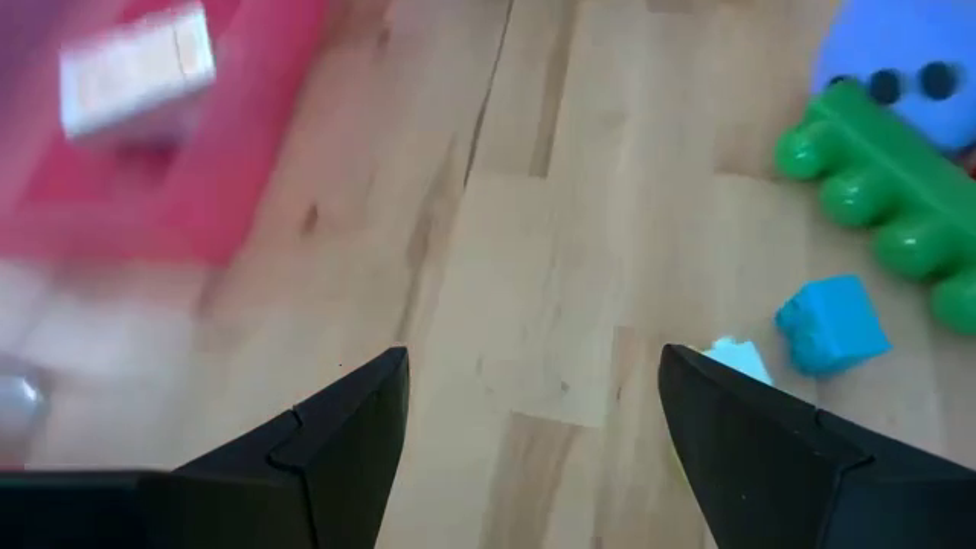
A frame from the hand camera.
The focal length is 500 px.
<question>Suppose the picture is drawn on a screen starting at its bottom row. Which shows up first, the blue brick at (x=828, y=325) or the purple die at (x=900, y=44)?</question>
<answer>The blue brick.</answer>
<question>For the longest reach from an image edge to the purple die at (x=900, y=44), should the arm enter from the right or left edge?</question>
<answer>Left.</answer>
